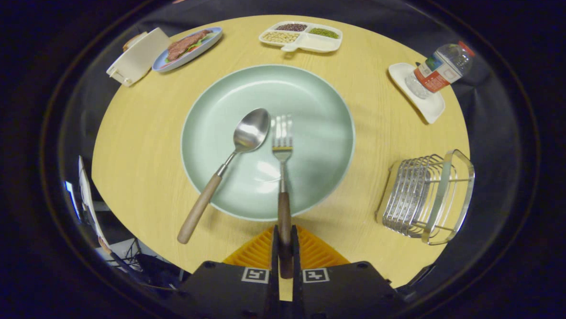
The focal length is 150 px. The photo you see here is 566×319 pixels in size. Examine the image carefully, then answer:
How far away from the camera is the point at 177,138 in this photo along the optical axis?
0.191 meters

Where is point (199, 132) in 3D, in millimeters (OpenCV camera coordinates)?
(-109, -40, 177)

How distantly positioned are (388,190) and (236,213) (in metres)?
0.176

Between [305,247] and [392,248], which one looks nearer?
[305,247]

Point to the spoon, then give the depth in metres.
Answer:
[252, 130], 0.177 metres

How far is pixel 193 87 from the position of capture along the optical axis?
20.7 centimetres

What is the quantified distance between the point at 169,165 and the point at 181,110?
102mm

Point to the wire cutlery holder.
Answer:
(426,199)

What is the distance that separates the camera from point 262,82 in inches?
7.23

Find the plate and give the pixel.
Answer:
(316, 100)

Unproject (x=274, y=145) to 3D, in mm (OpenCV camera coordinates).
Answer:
(-9, -18, 174)

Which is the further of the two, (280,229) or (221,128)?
(221,128)

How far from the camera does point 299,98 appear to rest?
0.593 ft

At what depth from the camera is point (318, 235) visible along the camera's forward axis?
0.511ft

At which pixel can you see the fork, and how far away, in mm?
(283, 177), 160 mm

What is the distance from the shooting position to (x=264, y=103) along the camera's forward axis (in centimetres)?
18.4

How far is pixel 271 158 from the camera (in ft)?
0.572

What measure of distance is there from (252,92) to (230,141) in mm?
80

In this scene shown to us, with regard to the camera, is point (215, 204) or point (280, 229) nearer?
point (280, 229)

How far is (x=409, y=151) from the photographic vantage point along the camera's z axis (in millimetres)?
167

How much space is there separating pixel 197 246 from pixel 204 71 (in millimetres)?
335
